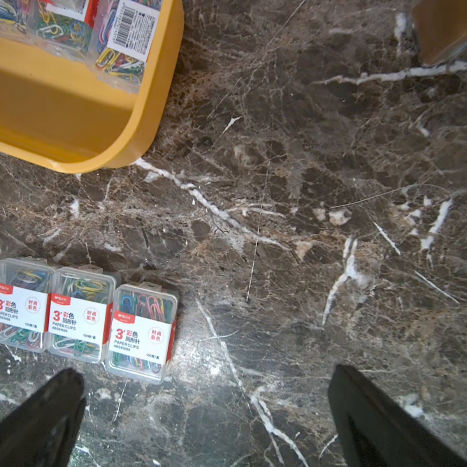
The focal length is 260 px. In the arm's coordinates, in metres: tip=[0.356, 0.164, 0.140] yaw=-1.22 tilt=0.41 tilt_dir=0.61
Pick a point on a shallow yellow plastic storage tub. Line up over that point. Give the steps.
Shallow yellow plastic storage tub: pixel (12, 98)
Where the gripper would land: (225, 285)
Offset right in the image: about -0.186 m
Offset up in the image: about 0.149 m
Image right, in the arm's axes = (cos(yaw), sin(yaw)) = (cos(-1.22), sin(-1.22)) = (0.344, -0.939)
Image up, in the arm's axes = (-sin(yaw), cos(yaw)) = (0.939, 0.344)
Move = offset right * image right + offset up * image up = -0.186 * (0.344, -0.939) + 0.149 * (0.939, 0.344) = (0.076, 0.226) m
Target = tip + move = (0.356, 0.164) + (0.076, 0.226) = (0.432, 0.390) m
Length of the move = sqrt(0.076^2 + 0.226^2) = 0.238 m
Lined up before the move (within 0.02 m)? 0.238 >= 0.02, so no
